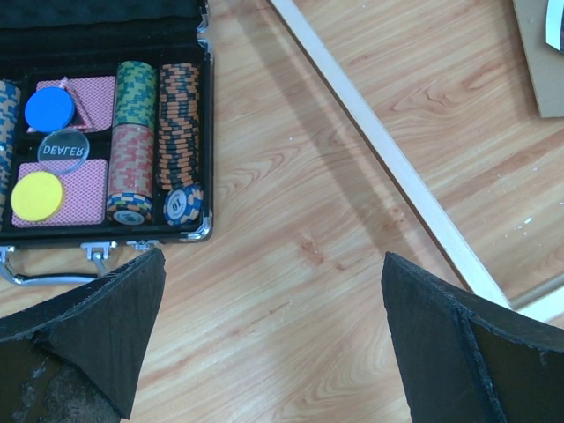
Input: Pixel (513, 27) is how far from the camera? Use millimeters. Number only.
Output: 421
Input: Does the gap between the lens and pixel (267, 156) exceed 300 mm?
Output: Yes
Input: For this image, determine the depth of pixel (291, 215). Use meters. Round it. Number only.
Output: 0.38
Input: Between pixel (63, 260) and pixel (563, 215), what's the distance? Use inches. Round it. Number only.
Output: 19
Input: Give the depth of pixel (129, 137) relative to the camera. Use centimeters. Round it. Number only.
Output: 35
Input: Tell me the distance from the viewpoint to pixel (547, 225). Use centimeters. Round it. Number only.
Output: 37
